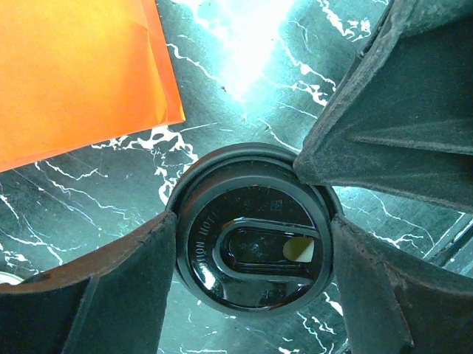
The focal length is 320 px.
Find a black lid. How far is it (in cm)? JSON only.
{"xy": [254, 267], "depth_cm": 14.2}
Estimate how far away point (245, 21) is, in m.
0.236
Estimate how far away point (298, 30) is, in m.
0.237
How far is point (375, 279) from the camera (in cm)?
9.1
